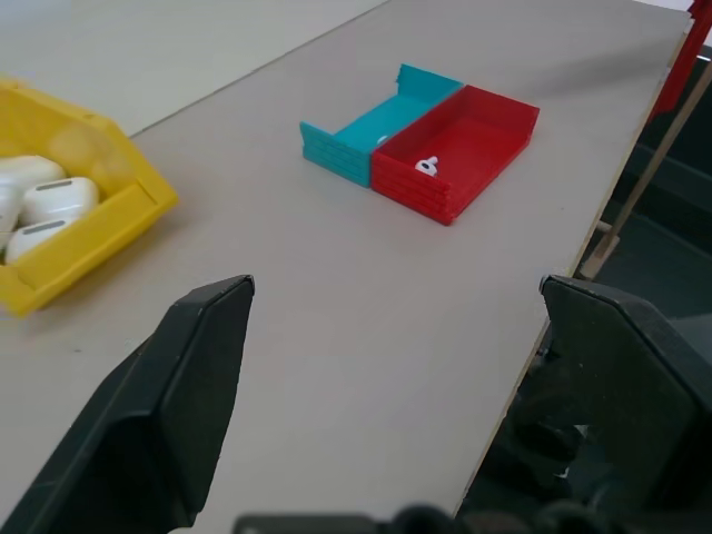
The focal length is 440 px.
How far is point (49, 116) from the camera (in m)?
0.290
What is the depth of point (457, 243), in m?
0.302
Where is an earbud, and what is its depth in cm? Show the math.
Location: (72, 197)
Edge pixels: (23, 205), (98, 193)
Span in the image = √((98 - 23)² + (205 - 193)²) = 76 px
Real span ≈ 4.9 cm
Depth = focal length × real span / span in the image = 440 × 4.9 / 76 = 28.4 cm
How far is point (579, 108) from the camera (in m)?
0.425
